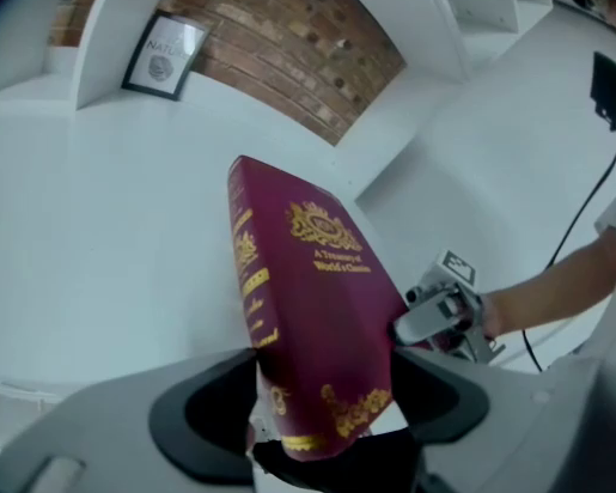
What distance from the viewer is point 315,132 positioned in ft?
2.15

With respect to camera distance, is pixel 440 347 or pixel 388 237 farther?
pixel 388 237

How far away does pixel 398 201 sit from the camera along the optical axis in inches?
30.47

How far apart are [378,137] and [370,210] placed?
39.1cm

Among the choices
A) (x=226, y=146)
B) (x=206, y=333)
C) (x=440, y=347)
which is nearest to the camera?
(x=206, y=333)

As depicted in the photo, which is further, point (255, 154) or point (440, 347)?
point (255, 154)

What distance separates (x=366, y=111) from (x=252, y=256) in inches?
28.55

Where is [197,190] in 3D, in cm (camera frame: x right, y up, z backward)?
(-13.2, 6.8, -19.9)

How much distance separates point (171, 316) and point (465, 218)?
2.827 feet

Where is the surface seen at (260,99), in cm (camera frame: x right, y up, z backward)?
(-15.8, 47.2, -49.7)

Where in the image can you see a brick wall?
(285,48)

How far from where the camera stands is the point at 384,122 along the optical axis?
0.51m

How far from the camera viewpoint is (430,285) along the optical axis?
209 mm

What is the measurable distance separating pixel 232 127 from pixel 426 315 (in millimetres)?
537

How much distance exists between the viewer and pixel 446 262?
0.641ft

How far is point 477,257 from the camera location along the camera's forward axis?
0.51 m

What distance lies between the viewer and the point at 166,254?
0.14 m

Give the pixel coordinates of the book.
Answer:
(312, 311)

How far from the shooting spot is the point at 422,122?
416 millimetres
